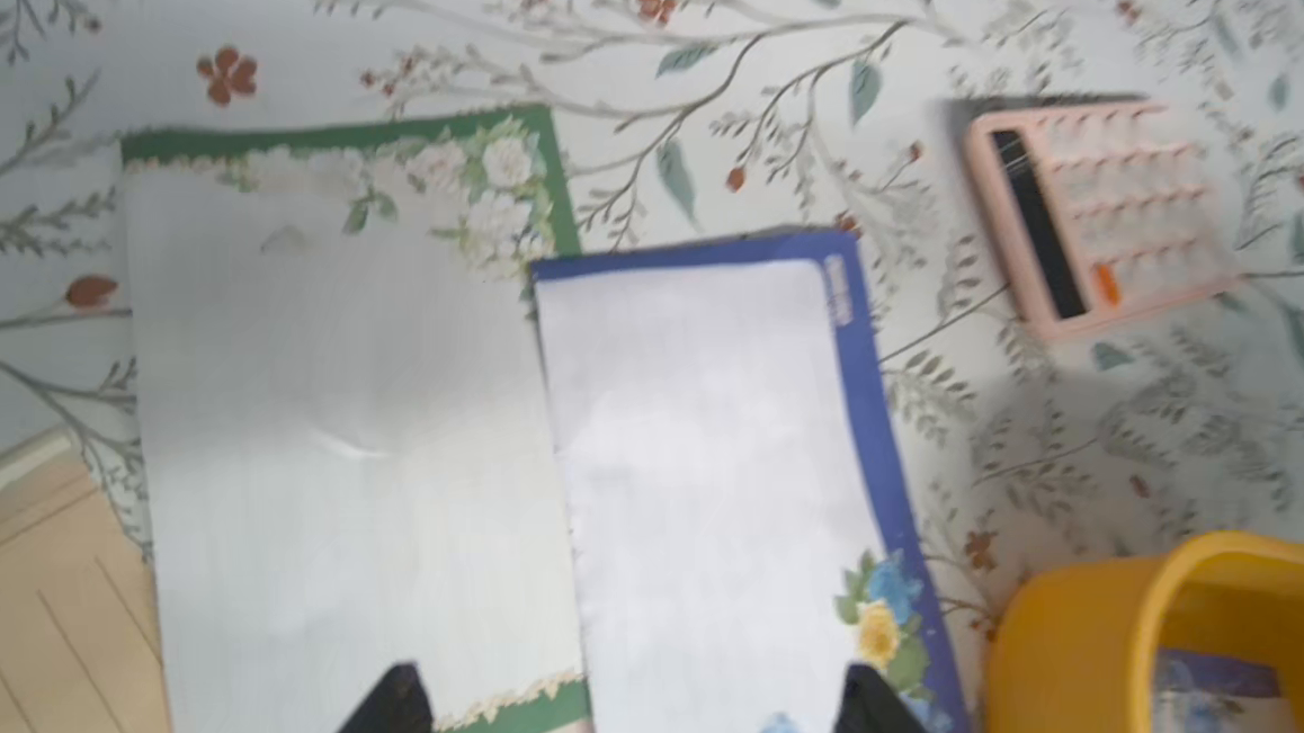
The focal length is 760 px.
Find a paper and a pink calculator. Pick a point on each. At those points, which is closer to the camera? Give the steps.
Paper: at (752, 580), depth: about 23.2 cm
Pink calculator: at (1090, 177), depth: about 31.1 cm
Depths: 23.2 < 31.1
Answer: paper
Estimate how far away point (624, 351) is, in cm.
23.9
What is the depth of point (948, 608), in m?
0.25
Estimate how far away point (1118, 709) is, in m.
0.19
